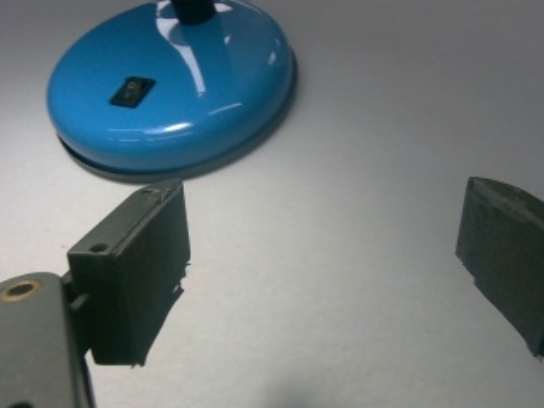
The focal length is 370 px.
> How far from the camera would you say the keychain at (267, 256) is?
Keychain not found
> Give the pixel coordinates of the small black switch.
(131, 89)
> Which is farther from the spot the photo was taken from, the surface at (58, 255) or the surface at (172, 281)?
The surface at (58, 255)
